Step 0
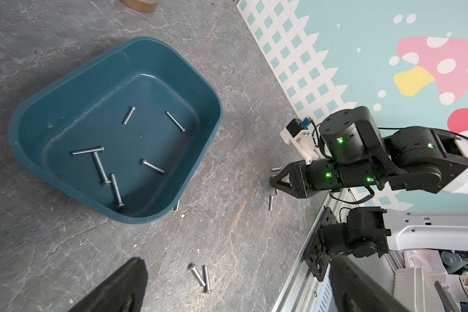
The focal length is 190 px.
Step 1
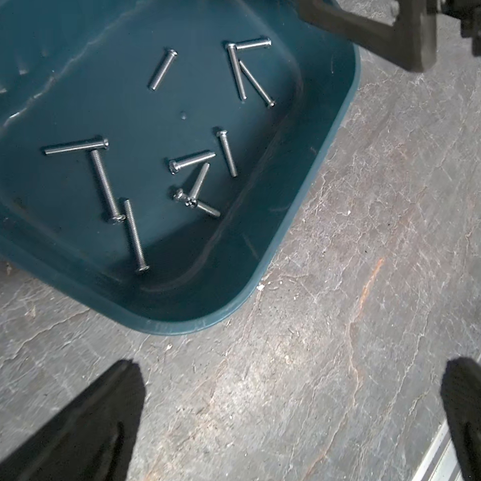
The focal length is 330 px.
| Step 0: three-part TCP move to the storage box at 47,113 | left by 19.2 cm, up by 4.0 cm, forward by 13.4 cm |
